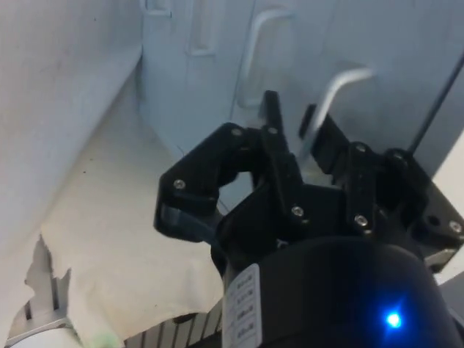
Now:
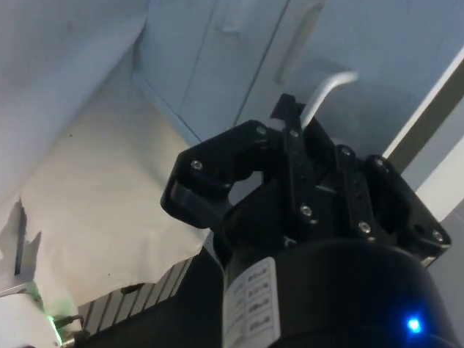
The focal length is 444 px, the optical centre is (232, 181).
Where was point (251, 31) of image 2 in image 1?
[224, 50]
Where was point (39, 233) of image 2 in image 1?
[69, 269]
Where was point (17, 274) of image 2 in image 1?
[56, 309]
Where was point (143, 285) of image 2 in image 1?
[196, 314]
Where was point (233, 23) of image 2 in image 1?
[207, 43]
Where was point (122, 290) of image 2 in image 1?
[173, 320]
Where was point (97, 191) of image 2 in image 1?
[125, 225]
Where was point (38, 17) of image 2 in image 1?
[23, 60]
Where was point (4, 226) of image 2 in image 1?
[30, 264]
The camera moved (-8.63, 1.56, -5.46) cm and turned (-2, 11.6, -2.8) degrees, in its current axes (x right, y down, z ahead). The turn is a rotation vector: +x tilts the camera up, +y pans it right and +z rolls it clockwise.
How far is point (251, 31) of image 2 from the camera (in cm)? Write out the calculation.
Match in image 1: (224, 50)
Lens distortion: small
Corrected for the turn = (224, 50) rotated by (2, -11.6, 2.8) degrees = (139, 27)
Shift in x = 139 - 251 = -112 px
Pixels from centre = 139 - 232 = -93 px
Depth = (focal length * move right - pixels from centre * move ahead) / shift = (444 * (-8.63) - (-93) * (-5.46)) / (-112) = (-3831.72 - 507.78) / (-112) = -4339.5 / (-112) = 38.7 cm
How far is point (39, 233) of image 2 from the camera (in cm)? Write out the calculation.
Match in image 1: (69, 269)
Lens distortion: small
Corrected for the turn = (69, 269) rotated by (2, -11.6, 2.8) degrees = (-46, 250)
Shift in x = -46 - 39 = -85 px
Pixels from centre = -46 - 232 = -278 px
Depth = (focal length * move right - pixels from centre * move ahead) / shift = (444 * (-8.63) - (-278) * (-5.46)) / (-85) = (-3831.72 - 1517.88) / (-85) = -5349.6 / (-85) = 62.9 cm
